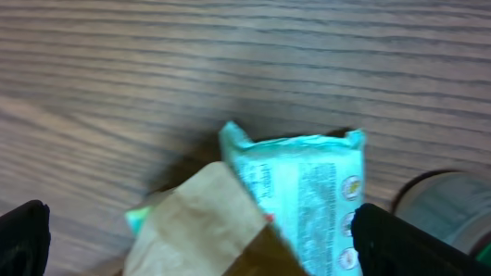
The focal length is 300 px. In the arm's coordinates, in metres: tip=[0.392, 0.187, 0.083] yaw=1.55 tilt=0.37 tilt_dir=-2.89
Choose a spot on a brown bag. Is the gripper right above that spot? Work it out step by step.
Brown bag: at (194, 230)
Going straight down, the gripper lands at: (222, 169)
Error right in the picture ≈ -0.012 m
Error up in the picture ≈ -0.026 m
Picture right, in the arm's axes = (cos(yaw), sin(yaw)) = (cos(1.55), sin(1.55)) = (0.021, 1.000)
Picture up, in the arm's axes = (-sin(yaw), cos(yaw)) = (-1.000, 0.021)
Move = error right × picture right + error up × picture up = -0.012 × (0.021, 1.000) + (-0.026) × (-1.000, 0.021) = (0.026, -0.013) m
Target = tip + move = (0.392, 0.187) + (0.026, -0.013) = (0.418, 0.174) m
Distance to move = √(0.026² + (-0.013)²) = 0.029 m
Lined up (within 0.02 m)? 0.029 ≥ 0.02, so no
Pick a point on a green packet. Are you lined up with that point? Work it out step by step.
Green packet: at (298, 185)
Going straight down, the gripper lands at: (222, 169)
Error right in the picture ≈ 0.038 m
Error up in the picture ≈ -0.007 m
Picture right, in the arm's axes = (cos(yaw), sin(yaw)) = (cos(1.55), sin(1.55)) = (0.021, 1.000)
Picture up, in the arm's axes = (-sin(yaw), cos(yaw)) = (-1.000, 0.021)
Move = error right × picture right + error up × picture up = 0.038 × (0.021, 1.000) + (-0.007) × (-1.000, 0.021) = (0.008, 0.038) m
Target = tip + move = (0.392, 0.187) + (0.008, 0.038) = (0.400, 0.225) m
Distance to move = √(0.008² + 0.038²) = 0.039 m
Lined up (within 0.02 m)? 0.039 ≥ 0.02, so no
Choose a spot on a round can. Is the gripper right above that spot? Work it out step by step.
Round can: at (453, 207)
Going straight down, the gripper lands at: (222, 169)
Error right in the picture ≈ 0.105 m
Error up in the picture ≈ -0.012 m
Picture right, in the arm's axes = (cos(yaw), sin(yaw)) = (cos(1.55), sin(1.55)) = (0.021, 1.000)
Picture up, in the arm's axes = (-sin(yaw), cos(yaw)) = (-1.000, 0.021)
Move = error right × picture right + error up × picture up = 0.105 × (0.021, 1.000) + (-0.012) × (-1.000, 0.021) = (0.014, 0.105) m
Target = tip + move = (0.392, 0.187) + (0.014, 0.105) = (0.406, 0.292) m
Distance to move = √(0.014² + 0.105²) = 0.106 m
Lined up (within 0.02 m)? 0.106 ≥ 0.02, so no
